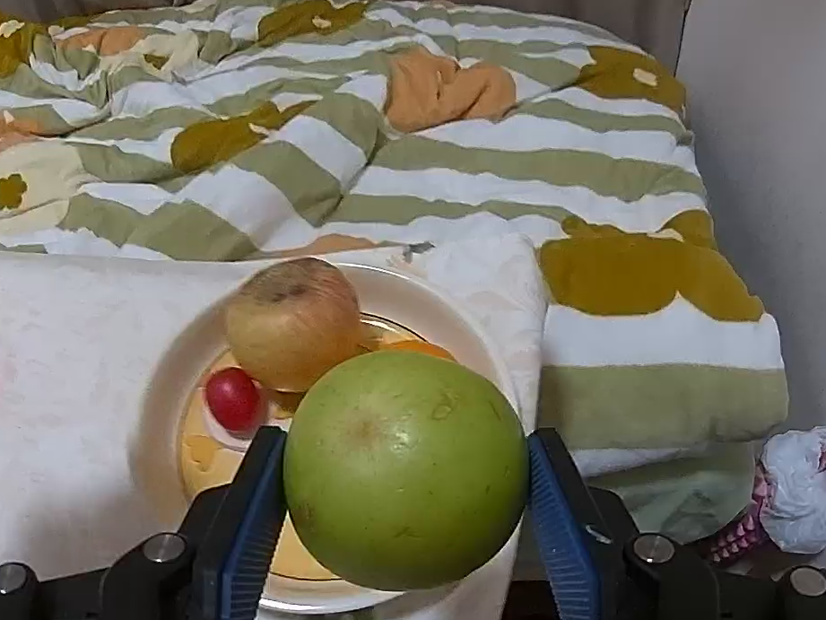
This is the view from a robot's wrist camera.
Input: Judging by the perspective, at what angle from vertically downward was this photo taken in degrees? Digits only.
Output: 38
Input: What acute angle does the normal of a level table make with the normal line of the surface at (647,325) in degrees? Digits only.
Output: 22
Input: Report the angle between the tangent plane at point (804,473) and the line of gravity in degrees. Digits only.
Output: 70
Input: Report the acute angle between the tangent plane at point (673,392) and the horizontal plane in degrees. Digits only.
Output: 38
